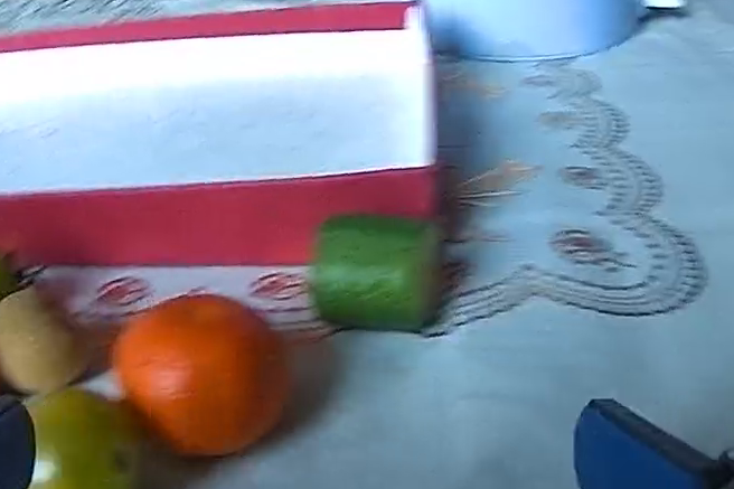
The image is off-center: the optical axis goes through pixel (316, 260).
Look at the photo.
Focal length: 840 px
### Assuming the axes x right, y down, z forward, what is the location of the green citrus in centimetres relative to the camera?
(-4.9, 5.6, 16.9)

